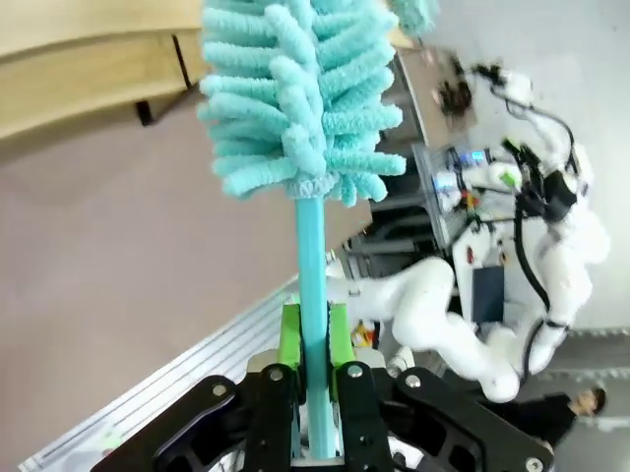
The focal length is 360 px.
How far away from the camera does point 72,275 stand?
0.457 m

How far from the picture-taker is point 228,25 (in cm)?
9.9

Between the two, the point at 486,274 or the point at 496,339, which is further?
the point at 486,274

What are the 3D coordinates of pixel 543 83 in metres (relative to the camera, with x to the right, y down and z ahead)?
(1.998, -1.391, 2.478)

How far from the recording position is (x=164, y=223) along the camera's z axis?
58.6 centimetres

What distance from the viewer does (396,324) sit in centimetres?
81.8

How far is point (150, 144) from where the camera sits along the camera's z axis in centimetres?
56.8

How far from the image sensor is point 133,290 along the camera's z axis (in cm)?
53.4

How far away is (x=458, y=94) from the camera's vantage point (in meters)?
2.116

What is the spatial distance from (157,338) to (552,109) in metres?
3.352

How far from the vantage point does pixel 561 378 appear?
2723 mm

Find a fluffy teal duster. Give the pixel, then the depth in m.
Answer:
(296, 98), 0.095 m

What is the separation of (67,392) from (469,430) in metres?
0.579

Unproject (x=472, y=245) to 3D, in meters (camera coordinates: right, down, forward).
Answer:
(0.964, 0.025, 2.079)

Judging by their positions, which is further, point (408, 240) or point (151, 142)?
point (408, 240)

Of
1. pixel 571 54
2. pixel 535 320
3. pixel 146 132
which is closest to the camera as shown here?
pixel 146 132

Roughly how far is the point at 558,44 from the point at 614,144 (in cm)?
99.2

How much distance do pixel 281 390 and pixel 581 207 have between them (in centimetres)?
70.0
